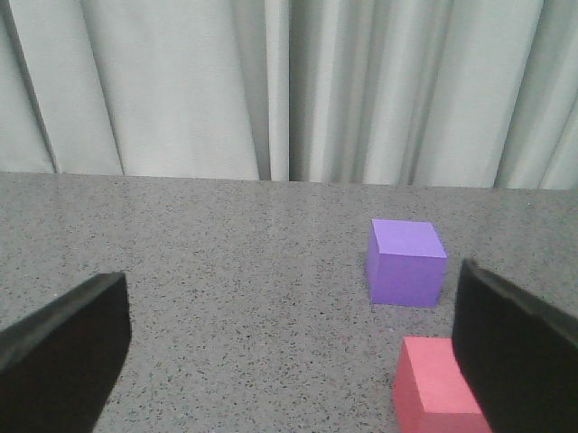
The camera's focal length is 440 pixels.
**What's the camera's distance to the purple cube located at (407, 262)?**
40.1 cm.

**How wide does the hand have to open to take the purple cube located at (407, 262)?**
Just about 7.6 cm.

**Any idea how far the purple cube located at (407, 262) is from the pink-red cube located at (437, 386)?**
About 13.7 cm.

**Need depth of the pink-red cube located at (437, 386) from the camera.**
Around 27.7 cm.

